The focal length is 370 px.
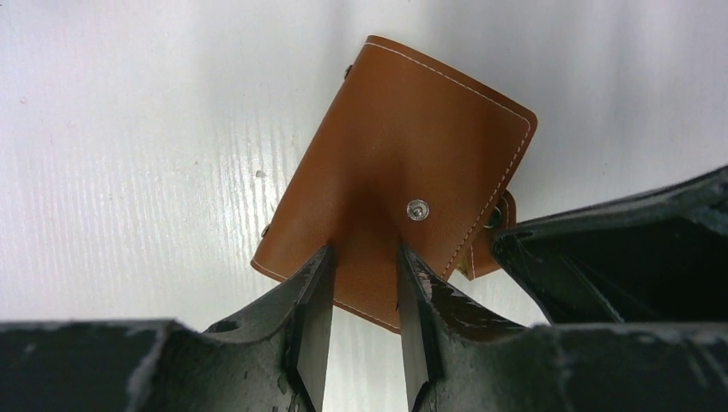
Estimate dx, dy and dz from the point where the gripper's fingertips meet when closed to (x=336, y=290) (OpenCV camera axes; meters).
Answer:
(-0.012, 0.016, 0.004)

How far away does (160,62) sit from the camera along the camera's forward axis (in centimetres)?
15.2

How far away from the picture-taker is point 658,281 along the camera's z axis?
3.45 inches

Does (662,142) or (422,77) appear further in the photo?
(662,142)

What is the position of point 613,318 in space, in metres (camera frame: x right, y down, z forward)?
(0.067, 0.031, 0.101)

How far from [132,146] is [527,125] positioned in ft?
0.530

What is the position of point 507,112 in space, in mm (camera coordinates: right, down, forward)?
(52, -36, 139)

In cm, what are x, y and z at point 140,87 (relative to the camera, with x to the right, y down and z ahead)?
(-9.6, -5.0, 15.3)

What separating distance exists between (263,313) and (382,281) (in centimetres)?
7.6

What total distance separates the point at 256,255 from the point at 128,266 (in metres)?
0.062

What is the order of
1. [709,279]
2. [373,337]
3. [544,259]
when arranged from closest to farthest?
1. [709,279]
2. [544,259]
3. [373,337]

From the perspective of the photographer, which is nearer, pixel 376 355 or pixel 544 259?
pixel 544 259

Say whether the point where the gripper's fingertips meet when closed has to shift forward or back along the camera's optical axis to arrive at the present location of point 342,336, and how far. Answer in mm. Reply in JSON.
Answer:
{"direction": "forward", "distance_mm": 20}

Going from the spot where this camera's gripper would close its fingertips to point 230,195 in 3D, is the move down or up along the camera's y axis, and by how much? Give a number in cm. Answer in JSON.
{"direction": "up", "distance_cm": 2.4}

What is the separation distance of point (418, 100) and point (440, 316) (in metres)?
0.088

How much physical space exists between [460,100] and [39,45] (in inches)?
6.77

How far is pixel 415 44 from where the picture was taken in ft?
0.500

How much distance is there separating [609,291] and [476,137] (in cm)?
6.8

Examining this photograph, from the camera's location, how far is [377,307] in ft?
0.504

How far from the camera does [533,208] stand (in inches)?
6.37

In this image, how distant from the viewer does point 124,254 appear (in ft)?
0.533

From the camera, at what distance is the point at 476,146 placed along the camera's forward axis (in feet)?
0.463

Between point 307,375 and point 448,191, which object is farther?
point 448,191

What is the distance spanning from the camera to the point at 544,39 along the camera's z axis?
15.3 centimetres

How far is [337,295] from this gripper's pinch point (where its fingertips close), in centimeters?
2.2

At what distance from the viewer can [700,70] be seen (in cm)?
15.5

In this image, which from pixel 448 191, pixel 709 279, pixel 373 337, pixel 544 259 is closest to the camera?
pixel 709 279
